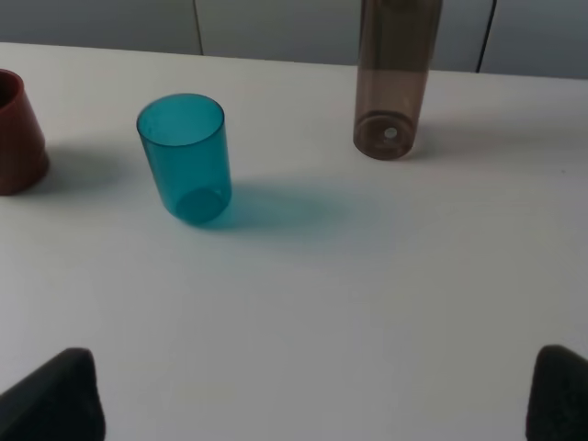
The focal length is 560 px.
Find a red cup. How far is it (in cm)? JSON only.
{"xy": [18, 133], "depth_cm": 49.9}
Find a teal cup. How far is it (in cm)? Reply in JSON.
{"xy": [186, 156], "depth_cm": 44.5}
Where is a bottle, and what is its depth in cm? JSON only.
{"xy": [394, 74], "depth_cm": 49.6}
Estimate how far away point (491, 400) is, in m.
0.394
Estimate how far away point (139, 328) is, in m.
0.426
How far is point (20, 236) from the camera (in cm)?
48.5
